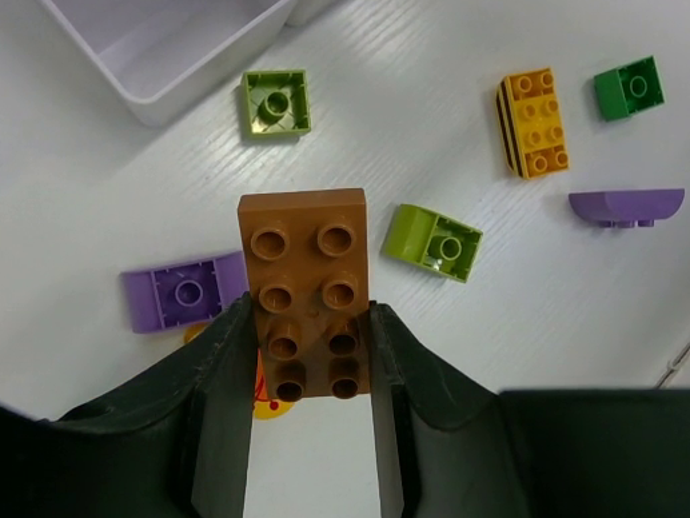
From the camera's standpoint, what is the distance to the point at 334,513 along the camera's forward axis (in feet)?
1.023

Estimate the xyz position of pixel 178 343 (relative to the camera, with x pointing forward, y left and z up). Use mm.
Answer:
(279, 89, -45)

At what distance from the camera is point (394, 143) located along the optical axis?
0.307 m

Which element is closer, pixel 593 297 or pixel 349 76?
pixel 349 76

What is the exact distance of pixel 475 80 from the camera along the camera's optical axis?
320mm

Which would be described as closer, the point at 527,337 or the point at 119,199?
the point at 119,199

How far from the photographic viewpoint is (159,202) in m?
0.272

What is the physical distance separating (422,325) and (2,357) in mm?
227

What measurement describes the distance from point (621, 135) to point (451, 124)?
5.07 inches

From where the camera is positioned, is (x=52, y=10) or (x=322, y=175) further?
(x=322, y=175)

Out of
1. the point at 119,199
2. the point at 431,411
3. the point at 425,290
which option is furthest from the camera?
the point at 425,290

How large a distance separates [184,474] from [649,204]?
337mm

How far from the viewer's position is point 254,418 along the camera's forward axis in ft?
0.965

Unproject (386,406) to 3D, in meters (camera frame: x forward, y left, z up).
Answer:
(0.098, -0.008, -0.027)

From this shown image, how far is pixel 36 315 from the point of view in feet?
0.848

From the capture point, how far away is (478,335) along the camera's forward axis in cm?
33.2

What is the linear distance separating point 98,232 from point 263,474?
161 millimetres

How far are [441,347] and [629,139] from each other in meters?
0.195

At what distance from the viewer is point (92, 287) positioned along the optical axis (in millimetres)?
265

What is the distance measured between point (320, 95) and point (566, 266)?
196mm

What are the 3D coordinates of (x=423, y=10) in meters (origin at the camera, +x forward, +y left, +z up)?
(0.307, -0.047, 0.148)

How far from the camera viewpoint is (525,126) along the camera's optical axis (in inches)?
12.34

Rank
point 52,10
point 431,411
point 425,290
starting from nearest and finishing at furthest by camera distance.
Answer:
point 431,411, point 52,10, point 425,290
